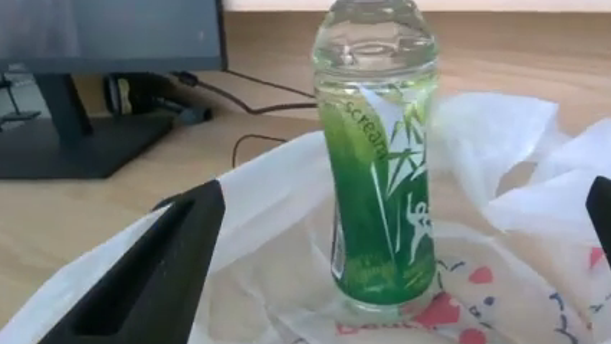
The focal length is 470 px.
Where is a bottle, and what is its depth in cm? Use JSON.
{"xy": [374, 48], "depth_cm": 21.1}
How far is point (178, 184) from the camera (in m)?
0.489
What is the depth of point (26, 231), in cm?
43.1
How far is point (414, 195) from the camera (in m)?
0.259
